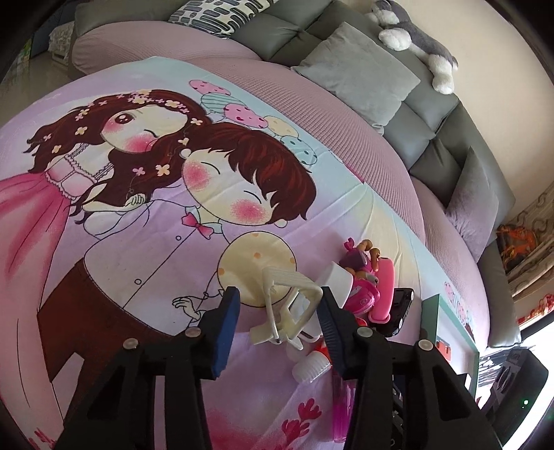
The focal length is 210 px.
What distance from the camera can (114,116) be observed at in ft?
0.464

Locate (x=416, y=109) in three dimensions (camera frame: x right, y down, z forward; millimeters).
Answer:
(624, -577, 664)

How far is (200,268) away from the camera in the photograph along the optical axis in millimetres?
137

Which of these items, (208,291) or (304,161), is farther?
(304,161)

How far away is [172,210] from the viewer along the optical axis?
0.144 meters

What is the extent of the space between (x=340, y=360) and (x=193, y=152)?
0.192 m

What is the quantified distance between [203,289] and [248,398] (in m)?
0.079

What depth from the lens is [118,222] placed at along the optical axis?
0.118 m

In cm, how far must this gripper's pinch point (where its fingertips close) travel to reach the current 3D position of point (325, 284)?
3.7

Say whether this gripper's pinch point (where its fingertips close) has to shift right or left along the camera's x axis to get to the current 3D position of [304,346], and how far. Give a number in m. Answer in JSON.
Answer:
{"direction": "right", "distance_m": 0.022}

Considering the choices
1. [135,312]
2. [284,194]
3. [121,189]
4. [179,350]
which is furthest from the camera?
[284,194]

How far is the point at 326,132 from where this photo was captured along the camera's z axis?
379 mm

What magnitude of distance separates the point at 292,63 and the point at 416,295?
92.4 centimetres

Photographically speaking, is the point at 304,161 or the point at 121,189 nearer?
the point at 121,189

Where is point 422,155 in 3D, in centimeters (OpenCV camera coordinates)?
(66.5, -37.8, 74.6)

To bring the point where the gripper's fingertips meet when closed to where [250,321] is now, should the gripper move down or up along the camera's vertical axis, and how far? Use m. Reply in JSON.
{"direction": "down", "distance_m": 0.022}

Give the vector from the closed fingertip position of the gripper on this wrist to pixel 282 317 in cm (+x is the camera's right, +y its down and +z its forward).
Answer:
(0.4, 1.7, 0.3)

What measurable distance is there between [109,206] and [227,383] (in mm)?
144

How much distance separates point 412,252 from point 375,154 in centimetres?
28.8

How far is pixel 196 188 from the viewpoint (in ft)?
0.530

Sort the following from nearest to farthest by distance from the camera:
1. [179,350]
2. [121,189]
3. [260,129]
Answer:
[179,350] < [121,189] < [260,129]

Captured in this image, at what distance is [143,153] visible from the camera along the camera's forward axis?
14.6 centimetres

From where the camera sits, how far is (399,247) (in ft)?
0.926

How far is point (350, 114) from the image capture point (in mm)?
543

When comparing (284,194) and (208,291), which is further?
(284,194)

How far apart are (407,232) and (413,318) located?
16.8 centimetres

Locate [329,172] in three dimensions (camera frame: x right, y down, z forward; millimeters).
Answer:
(73, -90, 275)
